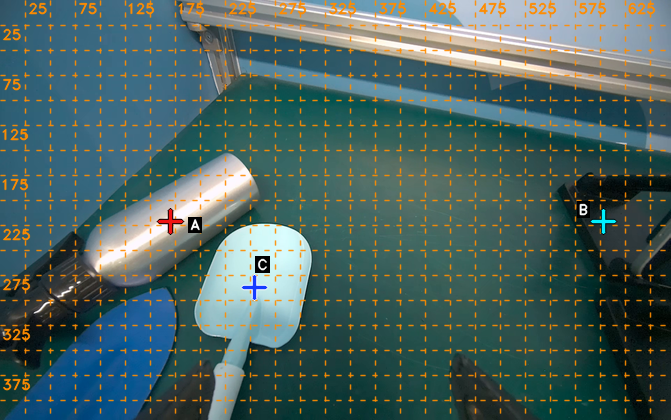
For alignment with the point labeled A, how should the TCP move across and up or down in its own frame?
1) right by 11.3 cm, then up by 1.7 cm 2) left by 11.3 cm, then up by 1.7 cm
2)

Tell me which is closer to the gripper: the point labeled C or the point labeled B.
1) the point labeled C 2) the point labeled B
1)

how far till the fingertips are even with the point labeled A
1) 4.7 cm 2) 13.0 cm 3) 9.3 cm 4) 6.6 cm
3)

